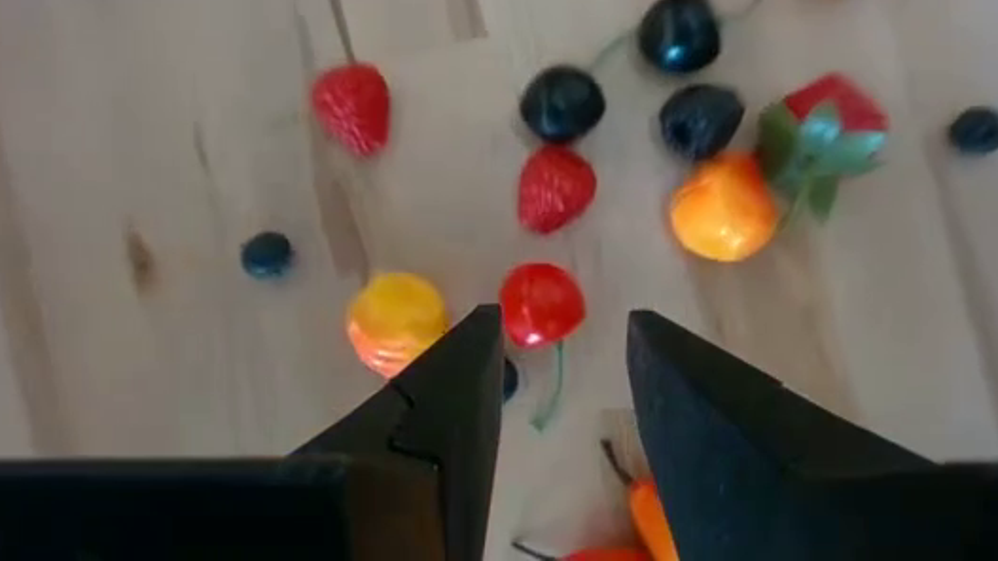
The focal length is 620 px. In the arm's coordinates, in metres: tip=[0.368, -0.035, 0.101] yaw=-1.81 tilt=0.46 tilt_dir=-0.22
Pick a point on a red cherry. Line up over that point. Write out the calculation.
Red cherry: at (540, 304)
Spot straight below the gripper: (549, 317)
Offset right in the picture ≈ -0.002 m
Offset up in the picture ≈ 0.005 m
Picture right, in the arm's axes = (cos(yaw), sin(yaw)) = (cos(-1.81), sin(-1.81)) = (-0.237, -0.972)
Picture up, in the arm's axes = (-sin(yaw), cos(yaw)) = (0.972, -0.237)
Move = offset right · picture right + offset up · picture up = -0.002 · (-0.237, -0.972) + 0.005 · (0.972, -0.237) = (0.005, 0.001) m
Target = tip + move = (0.368, -0.035) + (0.005, 0.001) = (0.373, -0.034) m
Length of the move = √(0.005² + 0.001²) = 0.005 m
Lined up before the move (within 0.02 m)? 0.005 < 0.02, so yes
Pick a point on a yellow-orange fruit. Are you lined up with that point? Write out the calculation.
Yellow-orange fruit: at (396, 319)
Spot straight below the gripper: (549, 317)
Offset right in the picture ≈ -0.043 m
Offset up in the picture ≈ 0.001 m
Picture right, in the arm's axes = (cos(yaw), sin(yaw)) = (cos(-1.81), sin(-1.81)) = (-0.237, -0.972)
Picture up, in the arm's axes = (-sin(yaw), cos(yaw)) = (0.972, -0.237)
Move = offset right · picture right + offset up · picture up = -0.043 · (-0.237, -0.972) + 0.001 · (0.972, -0.237) = (0.011, 0.042) m
Target = tip + move = (0.368, -0.035) + (0.011, 0.042) = (0.379, 0.007) m
Length of the move = √(0.011² + 0.042²) = 0.043 m
Lined up (within 0.02 m)? 0.043 ≥ 0.02, so no
